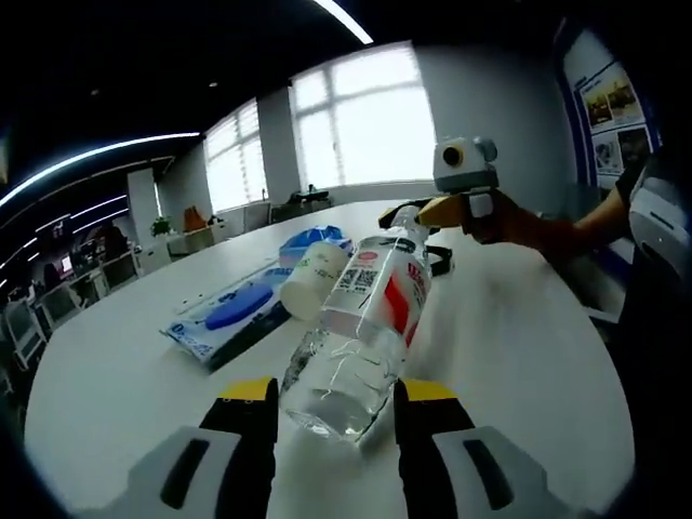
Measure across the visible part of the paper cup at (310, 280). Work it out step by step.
Physical size ≈ 9.9 cm
Edge pixels: (291, 314), (331, 244)
Apparent size = √((331 − 291)² + (314 − 244)²) = 81 px
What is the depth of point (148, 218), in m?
3.60
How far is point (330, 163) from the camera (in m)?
2.56
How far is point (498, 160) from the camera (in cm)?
159.9
